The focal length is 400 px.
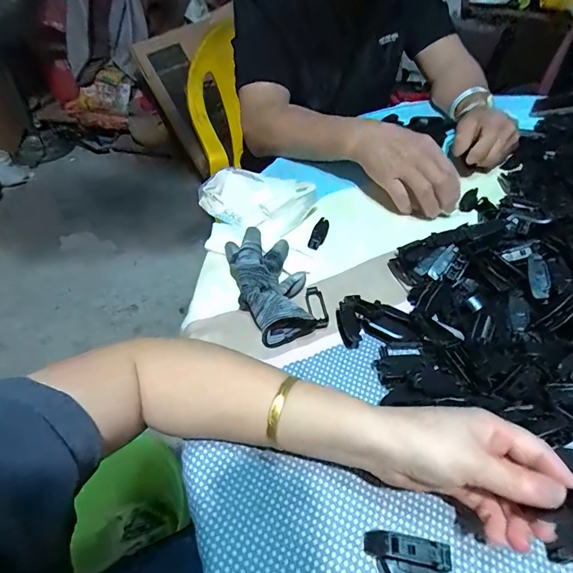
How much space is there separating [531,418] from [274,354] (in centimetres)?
22.1

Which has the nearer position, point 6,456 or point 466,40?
point 6,456

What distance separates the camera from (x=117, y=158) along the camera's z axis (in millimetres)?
2439

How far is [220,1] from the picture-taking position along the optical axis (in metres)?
2.17

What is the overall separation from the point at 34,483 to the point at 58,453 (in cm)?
1.9

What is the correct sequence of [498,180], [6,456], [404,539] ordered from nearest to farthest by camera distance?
[6,456] → [404,539] → [498,180]

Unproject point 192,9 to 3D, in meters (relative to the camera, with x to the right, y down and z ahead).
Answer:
(-0.519, -1.519, 2.162)

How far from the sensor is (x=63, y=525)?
240 mm

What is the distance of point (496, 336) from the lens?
384 millimetres

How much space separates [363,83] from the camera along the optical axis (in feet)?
2.99

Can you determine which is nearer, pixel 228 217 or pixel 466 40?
pixel 228 217

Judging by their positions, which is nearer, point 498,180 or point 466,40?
point 498,180

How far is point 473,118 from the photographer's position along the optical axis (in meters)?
0.64

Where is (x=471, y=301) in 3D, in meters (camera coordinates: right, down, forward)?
(0.180, 0.014, 0.395)

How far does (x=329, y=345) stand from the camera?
0.40 meters

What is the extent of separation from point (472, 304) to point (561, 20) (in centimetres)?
206.6

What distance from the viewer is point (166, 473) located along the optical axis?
2.960ft

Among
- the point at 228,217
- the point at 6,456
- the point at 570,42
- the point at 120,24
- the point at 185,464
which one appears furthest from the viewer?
the point at 120,24

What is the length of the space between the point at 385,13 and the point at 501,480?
87.3cm

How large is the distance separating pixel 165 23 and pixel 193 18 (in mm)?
164

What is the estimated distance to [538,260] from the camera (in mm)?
411

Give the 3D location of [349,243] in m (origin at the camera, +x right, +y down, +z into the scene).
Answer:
(0.088, -0.061, 0.567)

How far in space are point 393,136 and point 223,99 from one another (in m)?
1.29
